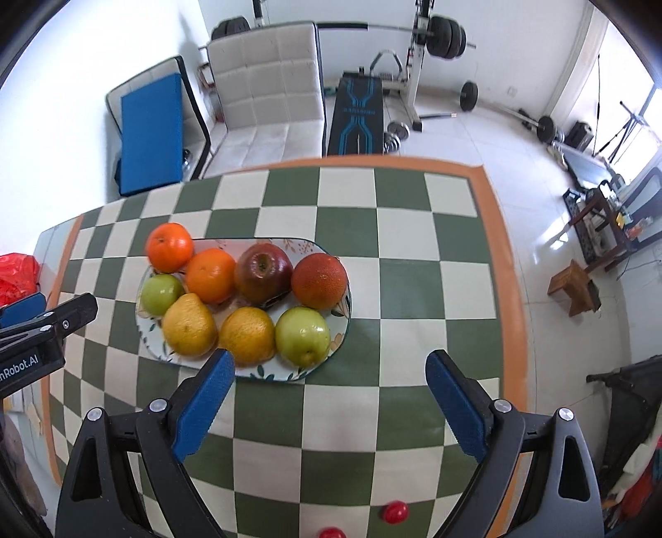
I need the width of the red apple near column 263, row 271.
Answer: 6.1 cm
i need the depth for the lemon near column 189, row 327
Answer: 22.2 cm
